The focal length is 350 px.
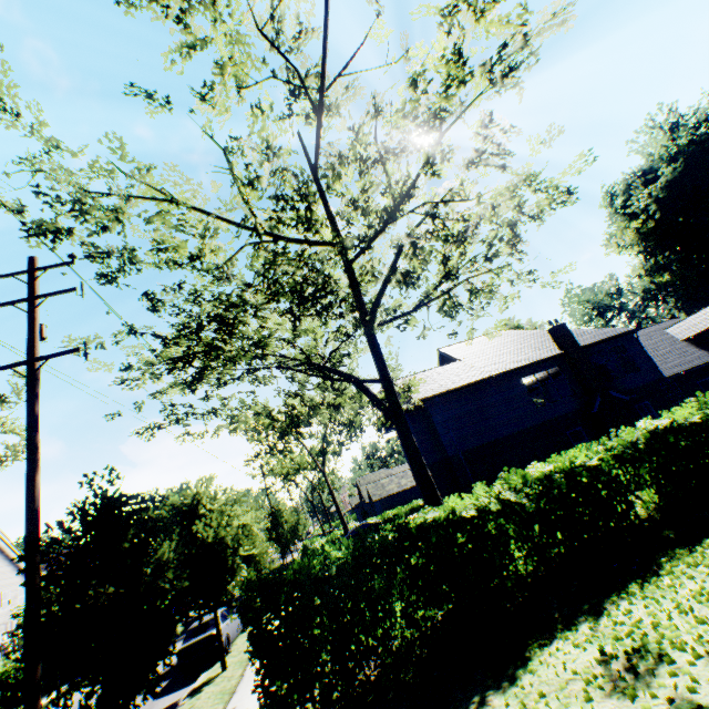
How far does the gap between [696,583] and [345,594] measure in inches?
264

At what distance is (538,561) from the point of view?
360 inches

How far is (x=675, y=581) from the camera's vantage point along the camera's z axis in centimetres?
649

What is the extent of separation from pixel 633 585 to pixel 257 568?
67.7ft

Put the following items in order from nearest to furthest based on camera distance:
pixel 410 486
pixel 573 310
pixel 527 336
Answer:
1. pixel 527 336
2. pixel 410 486
3. pixel 573 310

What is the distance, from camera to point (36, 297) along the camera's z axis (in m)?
8.48

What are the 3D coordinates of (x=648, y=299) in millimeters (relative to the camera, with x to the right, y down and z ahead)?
(51207, -9547, 61719)

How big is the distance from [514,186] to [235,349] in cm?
888

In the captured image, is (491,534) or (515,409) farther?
(515,409)

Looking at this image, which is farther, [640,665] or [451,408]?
[451,408]

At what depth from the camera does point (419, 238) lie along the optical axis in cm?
930

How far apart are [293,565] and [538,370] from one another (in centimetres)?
1901

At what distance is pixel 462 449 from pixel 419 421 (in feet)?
9.06

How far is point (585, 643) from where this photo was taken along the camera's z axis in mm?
6000

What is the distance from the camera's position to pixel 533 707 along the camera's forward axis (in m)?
5.08

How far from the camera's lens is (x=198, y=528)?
15094 millimetres

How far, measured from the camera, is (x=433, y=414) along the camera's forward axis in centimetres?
2020

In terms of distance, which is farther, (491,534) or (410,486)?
(410,486)

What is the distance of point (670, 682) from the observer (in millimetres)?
4551

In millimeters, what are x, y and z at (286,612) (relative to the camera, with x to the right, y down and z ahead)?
(-1534, 5801, 7984)

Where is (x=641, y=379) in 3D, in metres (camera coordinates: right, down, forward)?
(17.97, 1.56, 22.16)

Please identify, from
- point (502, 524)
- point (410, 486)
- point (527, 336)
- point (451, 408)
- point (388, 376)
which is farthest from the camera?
point (410, 486)

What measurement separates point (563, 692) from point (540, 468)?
5.15m
